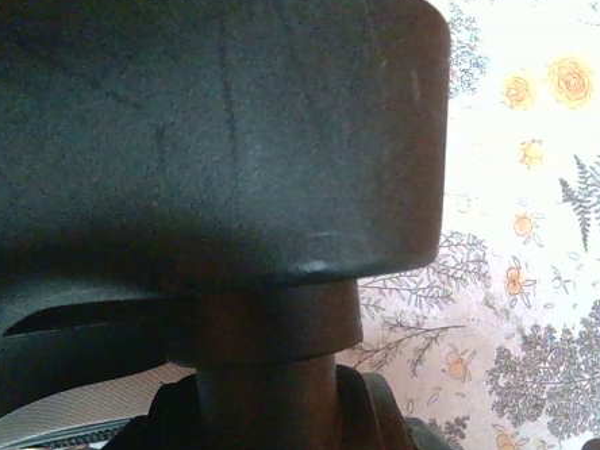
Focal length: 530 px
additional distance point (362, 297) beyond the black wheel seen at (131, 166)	230 millimeters
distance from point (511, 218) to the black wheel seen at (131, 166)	301 millimeters
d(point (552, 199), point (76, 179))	329 millimeters
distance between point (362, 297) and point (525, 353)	111 millimeters
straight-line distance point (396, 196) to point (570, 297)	310 millimeters
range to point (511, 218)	321 millimeters
